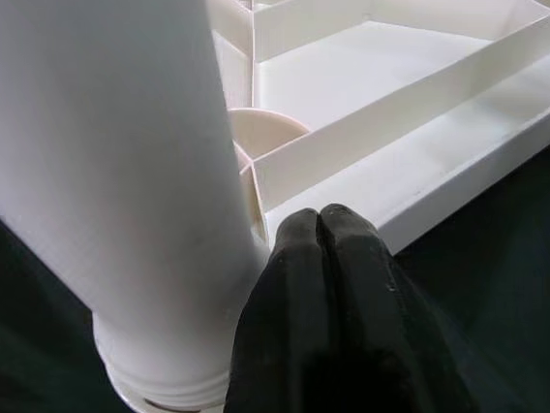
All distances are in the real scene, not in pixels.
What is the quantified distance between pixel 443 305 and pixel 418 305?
9.5 cm

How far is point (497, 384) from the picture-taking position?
0.12 m

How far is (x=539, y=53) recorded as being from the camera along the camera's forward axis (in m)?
0.24

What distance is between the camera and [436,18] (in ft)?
0.87

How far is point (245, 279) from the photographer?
83 mm

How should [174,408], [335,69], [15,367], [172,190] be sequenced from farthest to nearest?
1. [335,69]
2. [15,367]
3. [174,408]
4. [172,190]

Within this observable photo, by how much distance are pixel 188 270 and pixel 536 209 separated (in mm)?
165

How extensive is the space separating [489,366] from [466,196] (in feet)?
0.24

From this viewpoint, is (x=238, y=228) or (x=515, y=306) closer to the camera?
(x=238, y=228)

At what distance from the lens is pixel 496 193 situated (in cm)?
18.2

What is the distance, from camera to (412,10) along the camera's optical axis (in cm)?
27.0

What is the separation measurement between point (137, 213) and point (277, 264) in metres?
0.02

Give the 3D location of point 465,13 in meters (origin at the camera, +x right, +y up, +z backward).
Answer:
(0.128, 0.130, -0.258)

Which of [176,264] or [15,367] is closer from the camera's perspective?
[176,264]

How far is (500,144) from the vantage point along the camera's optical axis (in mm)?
168

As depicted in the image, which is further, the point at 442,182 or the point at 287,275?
the point at 442,182

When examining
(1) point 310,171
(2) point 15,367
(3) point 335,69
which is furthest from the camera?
(3) point 335,69

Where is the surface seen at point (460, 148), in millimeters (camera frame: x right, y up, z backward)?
(93, 29, -194)

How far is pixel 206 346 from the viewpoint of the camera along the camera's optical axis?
8.5cm

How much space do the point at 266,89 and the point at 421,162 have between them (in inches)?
3.89

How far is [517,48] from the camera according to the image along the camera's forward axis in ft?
0.73

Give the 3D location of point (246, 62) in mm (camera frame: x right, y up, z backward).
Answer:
(-18, 92, -251)
